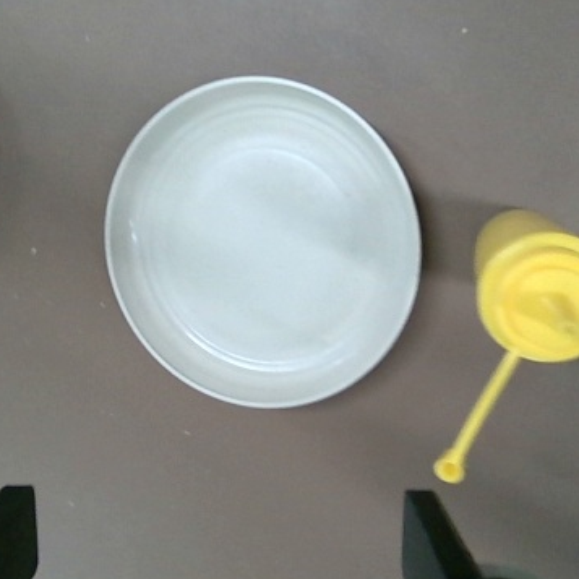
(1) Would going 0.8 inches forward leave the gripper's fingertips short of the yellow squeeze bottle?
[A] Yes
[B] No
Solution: A
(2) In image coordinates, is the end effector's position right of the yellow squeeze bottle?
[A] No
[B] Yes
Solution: A
